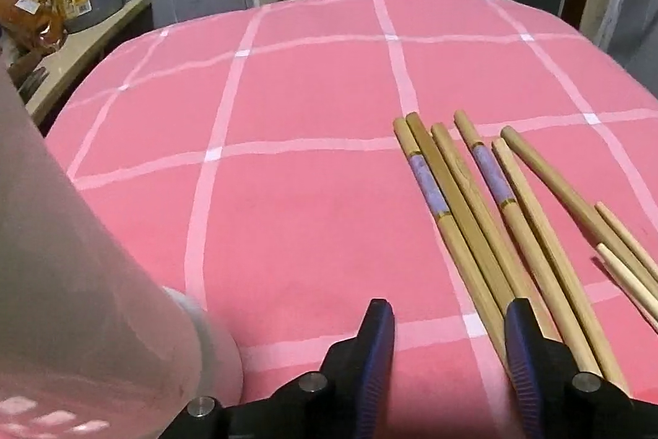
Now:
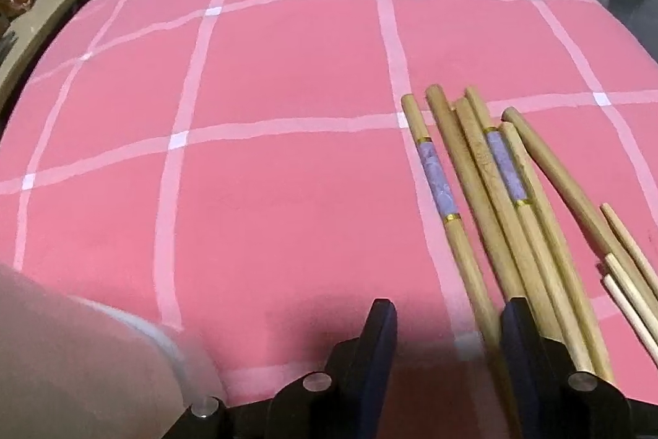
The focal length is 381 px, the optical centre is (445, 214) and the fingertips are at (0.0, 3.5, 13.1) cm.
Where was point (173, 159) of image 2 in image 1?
[207, 169]
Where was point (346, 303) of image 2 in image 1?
[357, 287]
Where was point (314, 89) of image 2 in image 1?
[334, 116]
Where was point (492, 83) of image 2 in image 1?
[492, 109]
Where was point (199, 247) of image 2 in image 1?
[229, 240]
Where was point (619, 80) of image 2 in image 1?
[609, 102]
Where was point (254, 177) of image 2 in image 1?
[281, 184]
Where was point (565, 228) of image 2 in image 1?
[562, 224]
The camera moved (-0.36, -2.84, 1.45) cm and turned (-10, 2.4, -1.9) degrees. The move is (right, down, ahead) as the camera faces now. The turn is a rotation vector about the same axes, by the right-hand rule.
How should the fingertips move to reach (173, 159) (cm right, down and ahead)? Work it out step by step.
Match in image 1: (207, 169)
Lens distortion: significant, but it mostly cancels in the depth
Corrected for the turn = (207, 169) rotated by (10, -2.4, 1.9) degrees = (177, 88)
Shift in y = 88 - 159 = -71 px
Pixels from centre = 88 - 214 = -126 px
Depth = (focal length × move down - pixels from centre × move ahead) / shift = (381 × (-2.84) - (-126) × 1.45) / (-71) = (-1082.04 - (-182.7)) / (-71) = -899.34 / (-71) = 12.7 cm
Right of the camera ≈ -11.3 cm
Down from the camera ≈ -2.3 cm
From the fingertips = (right, down, depth) - fingertips = (-11.3, -2.3, 12.7) - (0.0, 3.5, 13.1) = (-11.3, -5.8, -0.4) cm
Between the fingers? no
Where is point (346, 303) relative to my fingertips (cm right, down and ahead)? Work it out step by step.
Match in image 1: (357, 287)
Lens distortion: small
Corrected for the turn = (357, 287) rotated by (10, -2.4, 1.9) degrees = (340, 217)
Shift in y = 217 - 303 = -86 px
Pixels from centre = 217 - 214 = 3 px
Depth = (focal length × move down - pixels from centre × move ahead) / shift = (381 × (-2.84) - 3 × 1.45) / (-86) = (-1082.04 - 4.35) / (-86) = -1086.39 / (-86) = 12.6 cm
Right of the camera ≈ -3.4 cm
Down from the camera ≈ 3.1 cm
From the fingertips = (right, down, depth) - fingertips = (-3.4, 3.1, 12.6) - (0.0, 3.5, 13.1) = (-3.4, -0.4, -0.5) cm
Between the fingers? maybe
